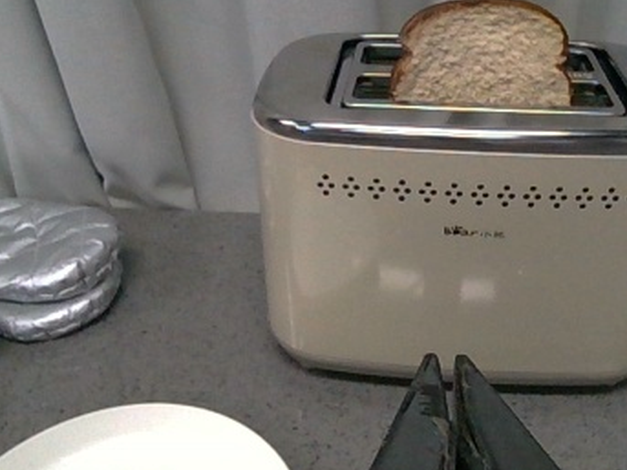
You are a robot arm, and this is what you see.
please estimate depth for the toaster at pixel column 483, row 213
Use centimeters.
38.0cm.
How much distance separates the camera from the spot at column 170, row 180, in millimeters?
652mm.
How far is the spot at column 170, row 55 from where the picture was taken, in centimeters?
61.6cm.
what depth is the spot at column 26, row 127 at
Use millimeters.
625mm.
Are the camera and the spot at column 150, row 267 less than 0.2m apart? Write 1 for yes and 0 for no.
0
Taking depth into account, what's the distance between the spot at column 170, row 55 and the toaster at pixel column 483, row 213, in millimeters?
344mm.
